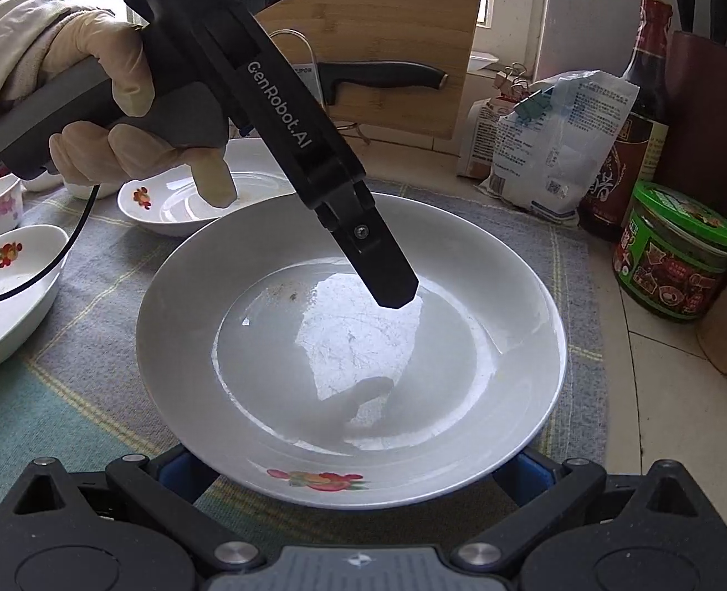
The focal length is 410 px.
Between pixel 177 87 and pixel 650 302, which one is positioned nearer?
pixel 177 87

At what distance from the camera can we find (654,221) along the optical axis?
245mm

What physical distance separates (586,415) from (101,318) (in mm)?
299

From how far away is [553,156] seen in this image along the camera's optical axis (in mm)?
326

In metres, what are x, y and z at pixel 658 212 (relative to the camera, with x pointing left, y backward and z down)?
(-0.209, -0.237, -0.065)

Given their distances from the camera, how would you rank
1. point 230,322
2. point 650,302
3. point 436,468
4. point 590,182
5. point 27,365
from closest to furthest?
point 436,468 < point 230,322 < point 27,365 < point 650,302 < point 590,182

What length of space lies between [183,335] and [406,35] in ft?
1.189

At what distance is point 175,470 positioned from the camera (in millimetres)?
93

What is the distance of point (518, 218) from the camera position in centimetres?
35.2

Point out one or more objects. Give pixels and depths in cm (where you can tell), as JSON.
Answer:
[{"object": "mat", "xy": [68, 401], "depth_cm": 18.2}, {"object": "flowered bowl", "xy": [190, 201]}]

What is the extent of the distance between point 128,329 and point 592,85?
0.395 metres

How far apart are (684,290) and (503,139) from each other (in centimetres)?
20.8

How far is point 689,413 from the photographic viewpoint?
7.55 inches

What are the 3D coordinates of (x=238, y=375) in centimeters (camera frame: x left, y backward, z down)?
(4.7, -15.0, 3.0)

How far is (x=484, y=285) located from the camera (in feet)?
0.605

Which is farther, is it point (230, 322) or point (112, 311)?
point (112, 311)

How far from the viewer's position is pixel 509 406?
5.07 inches

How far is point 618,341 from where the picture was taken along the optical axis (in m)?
0.239
